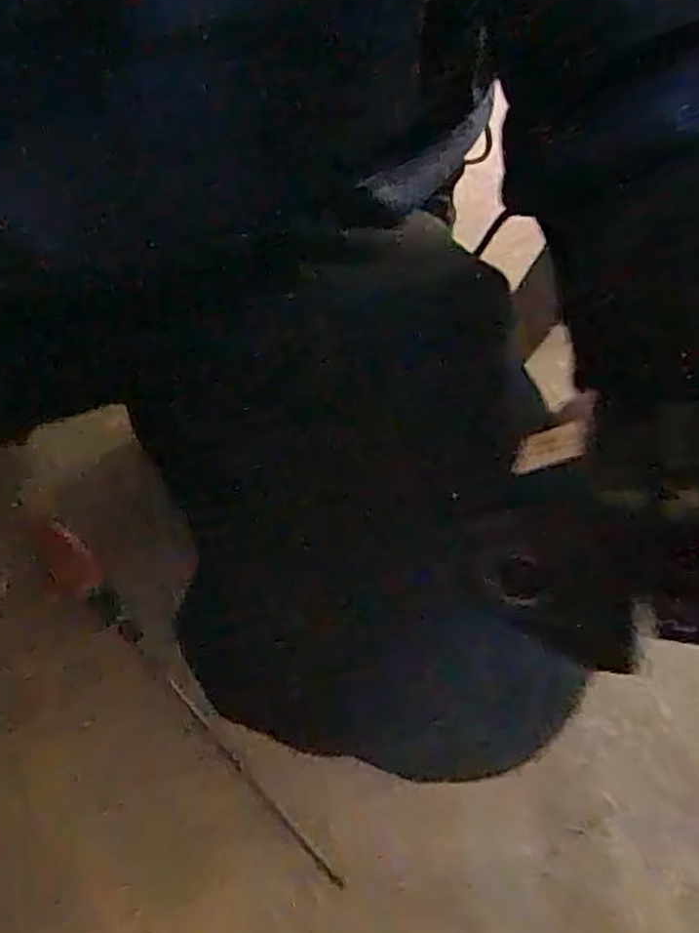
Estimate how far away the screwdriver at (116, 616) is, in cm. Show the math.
Opposite edges: (44, 514), (330, 882)
Real size across the line of sight ≈ 35.8 cm
Size in the image = √((330 - 44)² + (882 - 514)²) = 466 px
Focal length ≈ 710 px
Distance from the camera = focal length × real size / size in the image = 710 × 35.8 / 466 = 54.5 cm
